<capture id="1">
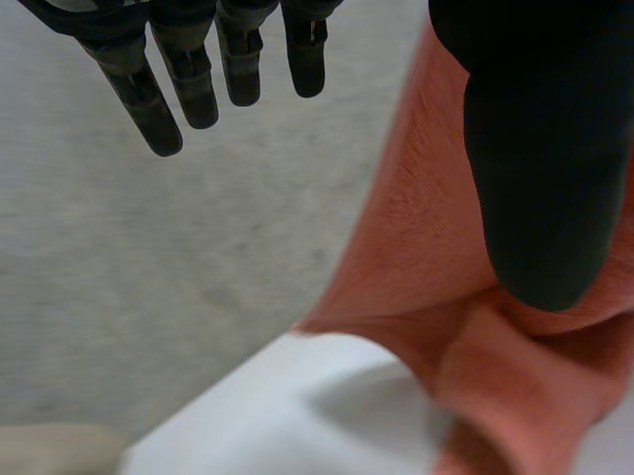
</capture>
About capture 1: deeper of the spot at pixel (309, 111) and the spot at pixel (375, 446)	the spot at pixel (309, 111)
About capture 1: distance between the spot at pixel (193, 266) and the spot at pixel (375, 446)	37 cm
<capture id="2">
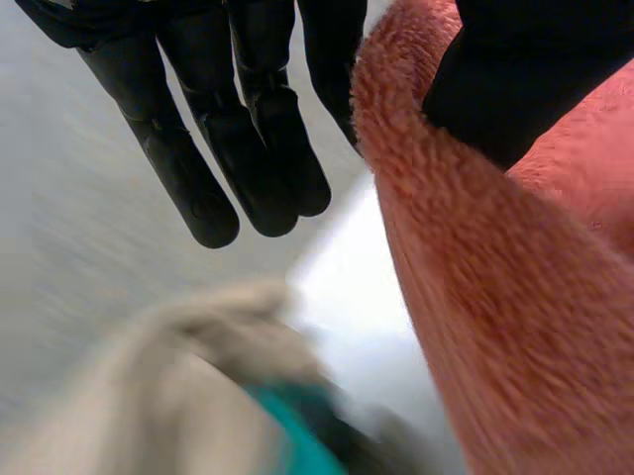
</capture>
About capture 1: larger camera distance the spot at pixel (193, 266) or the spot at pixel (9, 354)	the spot at pixel (193, 266)
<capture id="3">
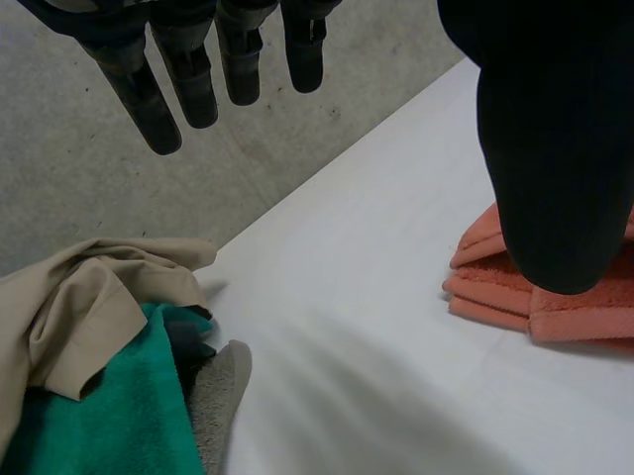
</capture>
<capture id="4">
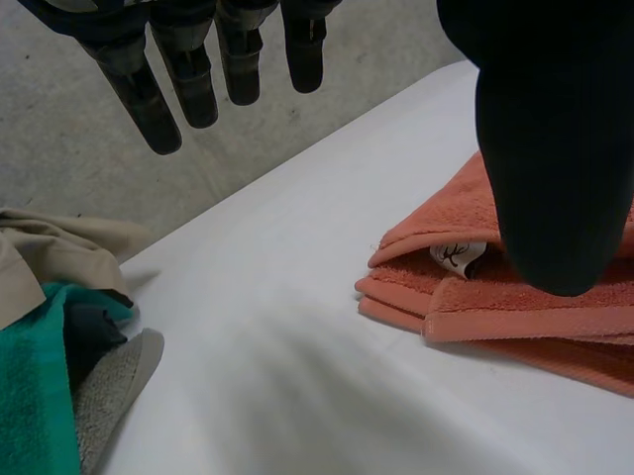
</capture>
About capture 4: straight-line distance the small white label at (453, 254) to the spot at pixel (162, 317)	29 cm
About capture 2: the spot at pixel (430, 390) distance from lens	28 cm
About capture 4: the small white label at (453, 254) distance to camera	24 cm
